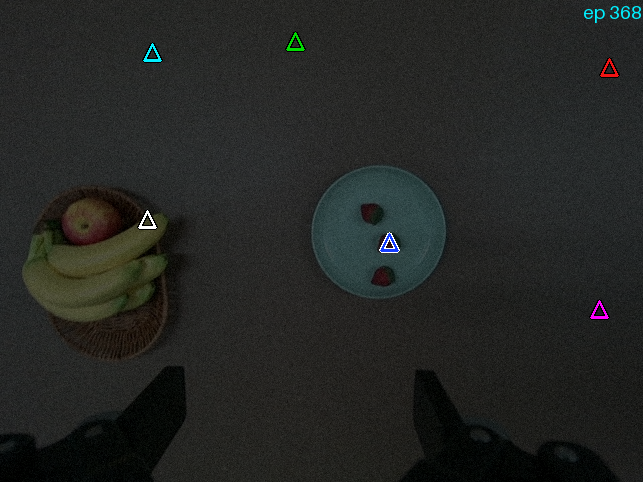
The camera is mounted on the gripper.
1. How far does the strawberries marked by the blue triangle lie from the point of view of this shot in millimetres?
It's roughly 586 millimetres from the lens.
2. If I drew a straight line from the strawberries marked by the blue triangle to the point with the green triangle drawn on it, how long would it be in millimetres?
My estimate is 331 millimetres.
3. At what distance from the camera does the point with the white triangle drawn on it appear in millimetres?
Roughly 563 millimetres.
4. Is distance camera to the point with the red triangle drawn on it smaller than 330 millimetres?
no
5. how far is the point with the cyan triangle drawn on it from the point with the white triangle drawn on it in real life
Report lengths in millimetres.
Straight line: 258 millimetres.
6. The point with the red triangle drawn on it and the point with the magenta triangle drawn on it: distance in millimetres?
Straight line: 361 millimetres.
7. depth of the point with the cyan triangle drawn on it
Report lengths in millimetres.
It's roughly 589 millimetres from the lens.
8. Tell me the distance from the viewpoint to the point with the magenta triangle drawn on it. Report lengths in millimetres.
Roughly 602 millimetres from the viewpoint.
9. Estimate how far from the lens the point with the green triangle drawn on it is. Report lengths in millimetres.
About 577 millimetres.
